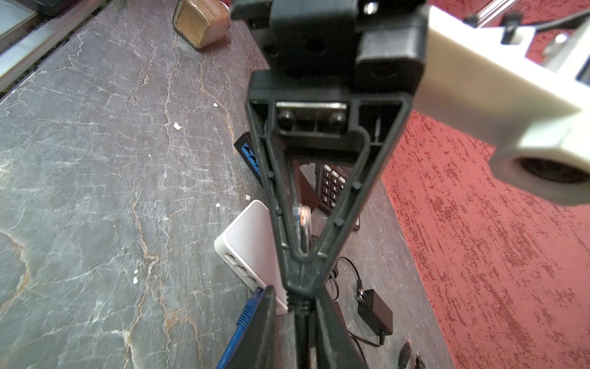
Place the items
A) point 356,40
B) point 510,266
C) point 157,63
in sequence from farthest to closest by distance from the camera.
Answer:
point 510,266 > point 157,63 > point 356,40

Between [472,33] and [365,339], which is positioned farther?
[365,339]

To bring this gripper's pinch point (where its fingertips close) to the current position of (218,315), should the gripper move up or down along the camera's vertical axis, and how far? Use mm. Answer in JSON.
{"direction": "down", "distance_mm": 63}

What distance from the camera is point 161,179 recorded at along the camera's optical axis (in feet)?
0.68

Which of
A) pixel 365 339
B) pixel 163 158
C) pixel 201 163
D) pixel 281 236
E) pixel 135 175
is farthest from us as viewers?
pixel 365 339

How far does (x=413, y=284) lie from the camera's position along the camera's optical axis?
0.47 m

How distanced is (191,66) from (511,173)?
0.37 meters

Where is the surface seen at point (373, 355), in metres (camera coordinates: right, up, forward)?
(0.113, -0.230, 0.287)

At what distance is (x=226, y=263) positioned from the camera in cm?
20.9

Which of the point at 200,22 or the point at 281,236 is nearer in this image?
the point at 281,236

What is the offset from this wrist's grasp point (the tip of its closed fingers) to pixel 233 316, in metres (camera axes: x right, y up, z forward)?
(-0.053, -0.069, 0.097)

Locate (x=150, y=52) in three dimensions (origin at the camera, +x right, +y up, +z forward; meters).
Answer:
(-0.186, 0.156, 0.272)

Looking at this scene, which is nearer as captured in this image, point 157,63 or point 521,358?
point 157,63

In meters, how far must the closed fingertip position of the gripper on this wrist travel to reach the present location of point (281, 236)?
0.03

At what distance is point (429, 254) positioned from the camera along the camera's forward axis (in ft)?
1.78

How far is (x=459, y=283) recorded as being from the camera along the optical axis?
47.9 centimetres

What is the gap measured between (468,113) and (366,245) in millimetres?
371

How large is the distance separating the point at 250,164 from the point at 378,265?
12.44 inches

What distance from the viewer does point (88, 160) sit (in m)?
0.17

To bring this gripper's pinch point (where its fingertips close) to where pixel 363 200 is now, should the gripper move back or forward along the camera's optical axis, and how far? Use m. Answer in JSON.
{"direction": "back", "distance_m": 0.017}

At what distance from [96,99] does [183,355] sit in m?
0.23

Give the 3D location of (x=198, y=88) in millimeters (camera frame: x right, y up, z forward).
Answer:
(-136, 124, 302)

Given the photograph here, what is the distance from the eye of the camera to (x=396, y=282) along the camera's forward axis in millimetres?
423

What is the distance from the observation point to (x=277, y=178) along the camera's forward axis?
0.09 m

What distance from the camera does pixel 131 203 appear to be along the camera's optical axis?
0.591 feet

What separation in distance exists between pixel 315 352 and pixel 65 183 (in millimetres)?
206

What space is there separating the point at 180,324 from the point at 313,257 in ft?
0.49
